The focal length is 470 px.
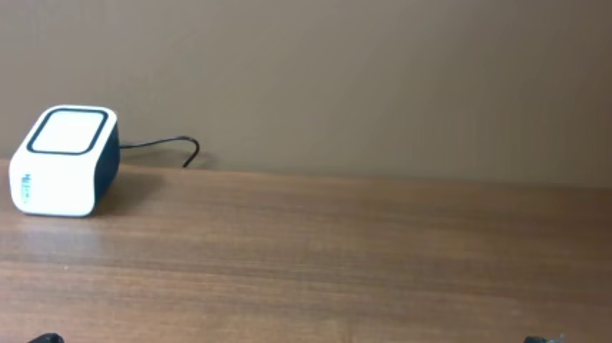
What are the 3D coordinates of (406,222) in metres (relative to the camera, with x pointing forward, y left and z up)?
(0.530, -0.115, -0.058)

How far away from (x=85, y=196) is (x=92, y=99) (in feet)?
0.575

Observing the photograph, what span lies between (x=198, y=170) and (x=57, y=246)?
218mm

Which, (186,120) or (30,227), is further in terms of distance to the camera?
(186,120)

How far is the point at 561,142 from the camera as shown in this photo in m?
0.633

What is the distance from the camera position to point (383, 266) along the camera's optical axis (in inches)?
17.64

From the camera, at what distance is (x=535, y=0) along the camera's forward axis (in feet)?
1.845

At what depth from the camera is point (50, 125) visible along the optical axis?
51.3 centimetres

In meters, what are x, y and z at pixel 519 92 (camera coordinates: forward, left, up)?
(0.606, -0.275, 0.102)

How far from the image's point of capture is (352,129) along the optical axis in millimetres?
621

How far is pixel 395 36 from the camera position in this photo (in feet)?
1.888

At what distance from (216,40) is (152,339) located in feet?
1.213

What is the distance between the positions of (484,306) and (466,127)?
288 millimetres

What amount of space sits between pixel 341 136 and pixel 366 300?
27.6 centimetres

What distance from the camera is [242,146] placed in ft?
2.056

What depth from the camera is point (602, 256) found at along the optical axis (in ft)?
1.624

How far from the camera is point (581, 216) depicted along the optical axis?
0.580m

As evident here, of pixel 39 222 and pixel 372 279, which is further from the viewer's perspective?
pixel 39 222

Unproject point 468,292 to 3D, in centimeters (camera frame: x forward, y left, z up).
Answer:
(42.0, -14.7, -11.0)

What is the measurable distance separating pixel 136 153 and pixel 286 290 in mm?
336

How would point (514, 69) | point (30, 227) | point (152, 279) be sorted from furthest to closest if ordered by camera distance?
point (514, 69)
point (30, 227)
point (152, 279)

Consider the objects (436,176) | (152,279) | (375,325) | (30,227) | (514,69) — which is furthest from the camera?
(436,176)

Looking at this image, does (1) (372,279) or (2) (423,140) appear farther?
(2) (423,140)
